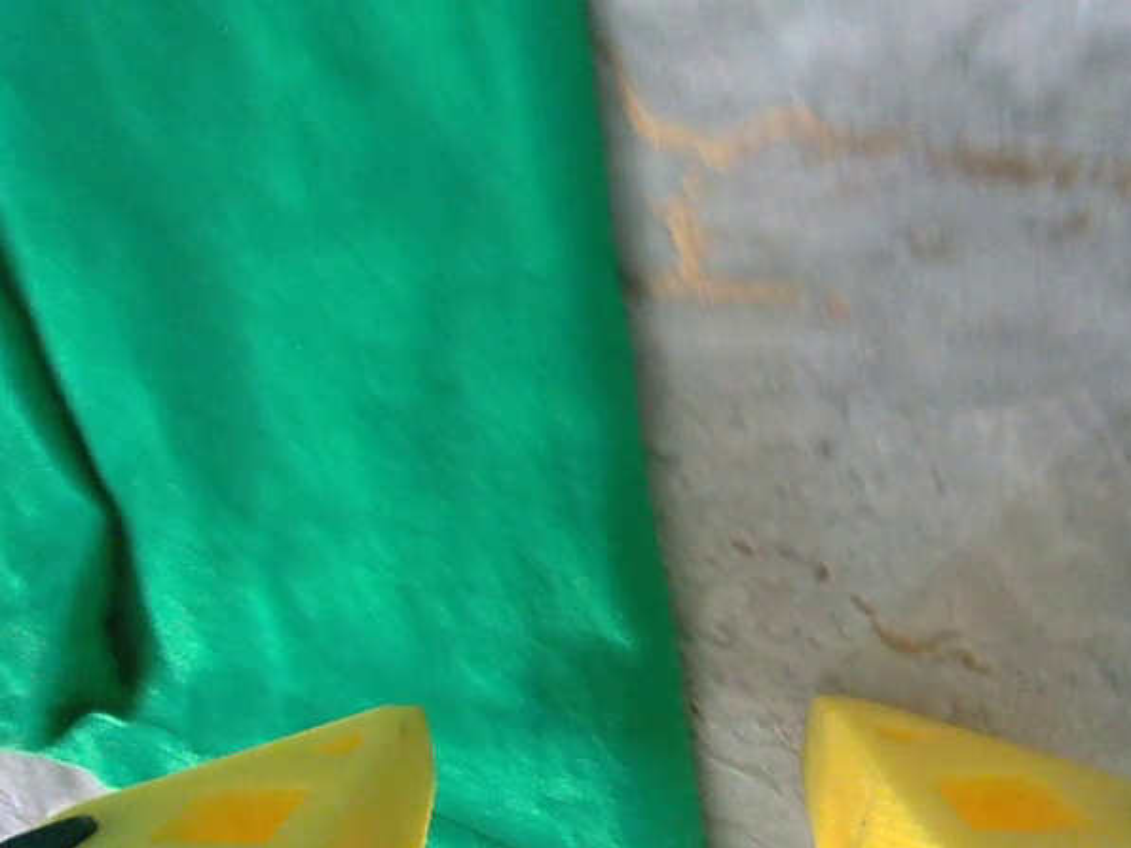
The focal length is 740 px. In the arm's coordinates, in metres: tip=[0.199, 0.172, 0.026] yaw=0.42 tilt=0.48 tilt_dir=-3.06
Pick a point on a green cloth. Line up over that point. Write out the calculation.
Green cloth: pixel (323, 463)
Where the gripper would land: (651, 691)
Gap right in the picture ≈ -0.054 m
Gap up in the picture ≈ 0.028 m
Picture right, in the arm's axes = (cos(yaw), sin(yaw)) = (cos(0.42), sin(0.42)) = (0.913, 0.408)
Picture up, in the arm's axes = (-sin(yaw), cos(yaw)) = (-0.408, 0.913)
Move = gap right × picture right + gap up × picture up = -0.054 × (0.913, 0.408) + 0.028 × (-0.408, 0.913) = (-0.061, 0.004) m
Goal = tip + move = (0.199, 0.172) + (-0.061, 0.004) = (0.138, 0.176) m
Length of the move = √((-0.061)² + 0.004²) = 0.061 m
Already lined up (within 0.02 m)? 0.061 ≥ 0.02, so no
